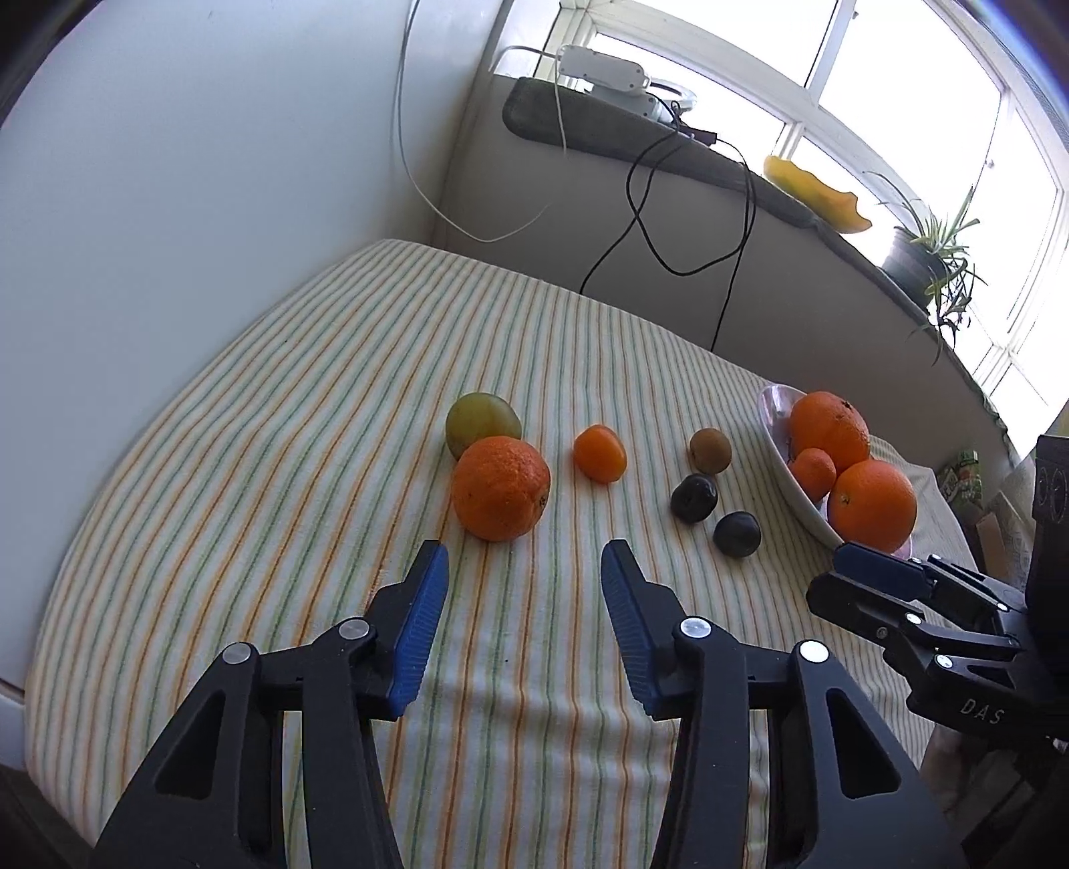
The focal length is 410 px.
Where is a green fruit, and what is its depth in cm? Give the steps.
Location: (483, 418)
Edge pixels: (445, 432), (512, 409)
Apparent size = sqrt((512 - 445)**2 + (432 - 409)**2) = 71 px
Real size ~ 3.0 cm
Distance = focal length * real size / apparent size = 410 * 3.0 / 71 = 17.3 cm
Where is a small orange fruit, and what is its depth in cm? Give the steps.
Location: (600, 455)
Edge pixels: (585, 428), (612, 483)
Apparent size = sqrt((612 - 585)**2 + (483 - 428)**2) = 61 px
Real size ~ 2.9 cm
Distance = focal length * real size / apparent size = 410 * 2.9 / 61 = 19.5 cm
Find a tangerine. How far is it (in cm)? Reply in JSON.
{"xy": [502, 488], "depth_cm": 13.5}
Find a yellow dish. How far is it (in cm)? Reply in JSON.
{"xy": [819, 191], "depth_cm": 36.4}
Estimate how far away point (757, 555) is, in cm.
19.1
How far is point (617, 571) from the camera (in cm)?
10.1
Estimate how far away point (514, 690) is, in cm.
11.3
